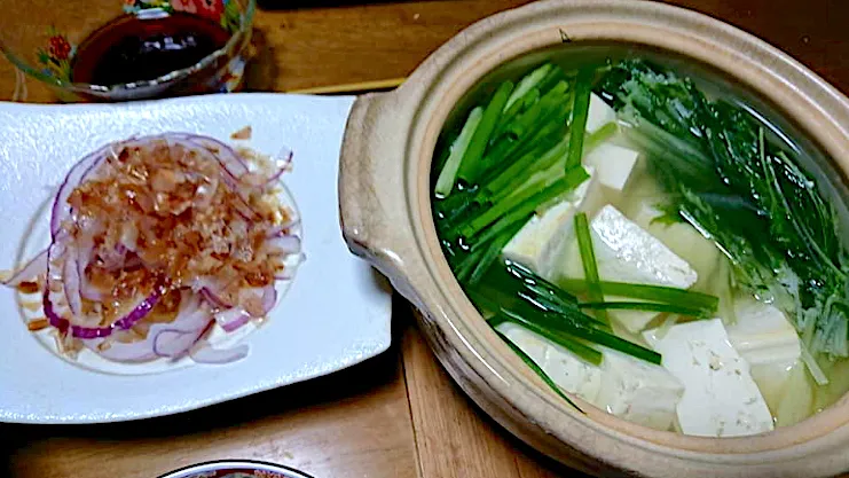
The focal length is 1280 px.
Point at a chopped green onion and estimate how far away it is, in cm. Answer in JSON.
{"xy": [646, 292], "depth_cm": 55.1}
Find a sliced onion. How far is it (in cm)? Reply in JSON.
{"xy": [122, 256], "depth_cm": 60.3}
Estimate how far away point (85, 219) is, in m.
0.607
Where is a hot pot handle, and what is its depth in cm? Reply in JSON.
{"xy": [376, 187], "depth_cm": 51.0}
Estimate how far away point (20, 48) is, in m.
0.666
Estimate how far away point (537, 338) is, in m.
0.542
